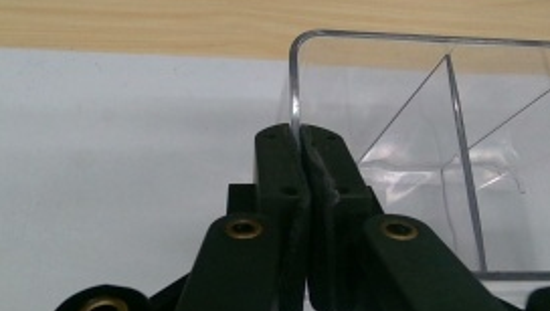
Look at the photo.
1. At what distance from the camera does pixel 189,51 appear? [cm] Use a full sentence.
Relative to the camera, pixel 189,51 sits at a depth of 26 cm.
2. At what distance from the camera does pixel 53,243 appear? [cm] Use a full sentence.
Relative to the camera, pixel 53,243 sits at a depth of 18 cm.
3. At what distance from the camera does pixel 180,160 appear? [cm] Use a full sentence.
Relative to the camera, pixel 180,160 sits at a depth of 21 cm.
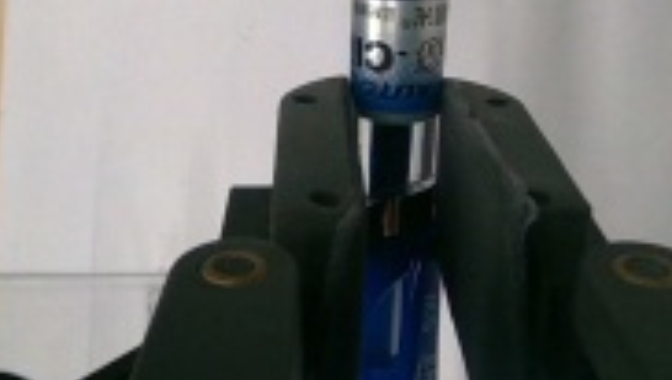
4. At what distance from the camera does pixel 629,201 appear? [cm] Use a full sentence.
Relative to the camera, pixel 629,201 sits at a depth of 15 cm.
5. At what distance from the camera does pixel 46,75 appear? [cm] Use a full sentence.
Relative to the camera, pixel 46,75 sits at a depth of 36 cm.
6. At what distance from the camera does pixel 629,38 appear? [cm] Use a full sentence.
Relative to the camera, pixel 629,38 sits at a depth of 15 cm.
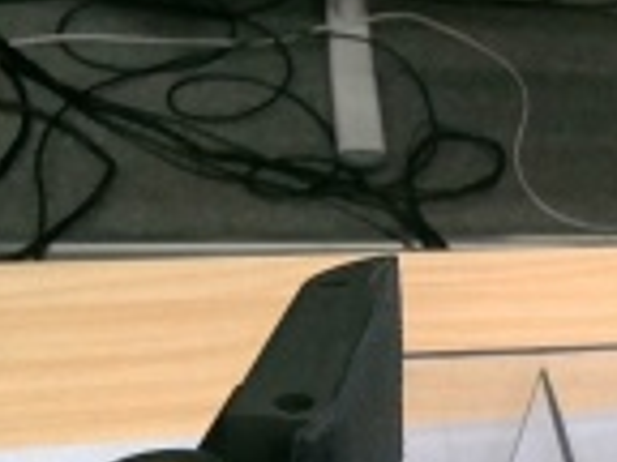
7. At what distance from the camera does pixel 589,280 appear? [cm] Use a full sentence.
Relative to the camera, pixel 589,280 sits at a depth of 37 cm.
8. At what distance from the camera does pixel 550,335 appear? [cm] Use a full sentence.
Relative to the camera, pixel 550,335 sits at a depth of 35 cm.
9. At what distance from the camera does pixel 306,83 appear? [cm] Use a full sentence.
Relative to the camera, pixel 306,83 sits at a depth of 152 cm.
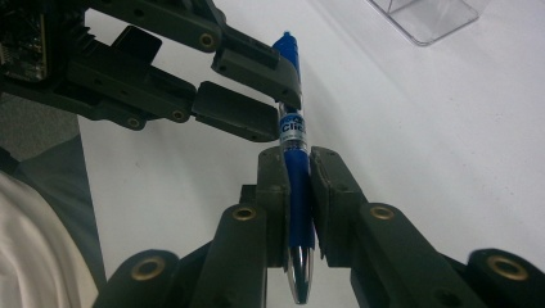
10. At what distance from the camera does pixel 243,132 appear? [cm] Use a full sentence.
Relative to the camera, pixel 243,132 sits at a depth of 14 cm.
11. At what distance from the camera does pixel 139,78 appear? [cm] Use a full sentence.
Relative to the camera, pixel 139,78 sits at a depth of 12 cm.
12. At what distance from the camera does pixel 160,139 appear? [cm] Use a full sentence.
Relative to the camera, pixel 160,139 sits at a depth of 22 cm.
